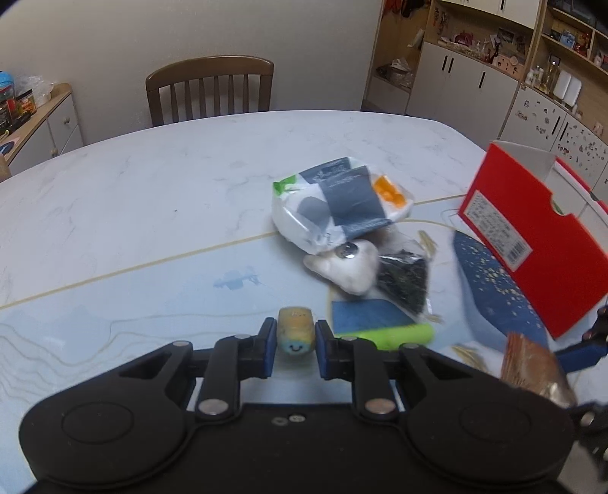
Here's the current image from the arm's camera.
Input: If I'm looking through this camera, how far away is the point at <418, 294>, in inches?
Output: ~8.1 inches.
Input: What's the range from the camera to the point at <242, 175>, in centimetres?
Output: ~31.5 centimetres.
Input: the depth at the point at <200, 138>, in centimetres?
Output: ~37.2 centimetres.
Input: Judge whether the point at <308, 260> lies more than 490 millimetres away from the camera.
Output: No.
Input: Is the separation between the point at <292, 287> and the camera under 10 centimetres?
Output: No.
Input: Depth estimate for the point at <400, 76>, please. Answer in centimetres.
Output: ~222.2 centimetres.
